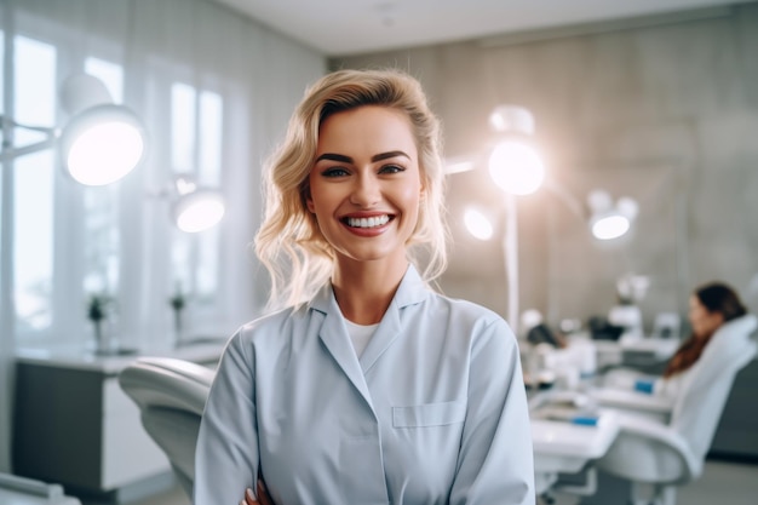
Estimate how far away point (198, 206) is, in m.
2.188
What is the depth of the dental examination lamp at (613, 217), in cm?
268.4
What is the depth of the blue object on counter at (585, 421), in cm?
214.8
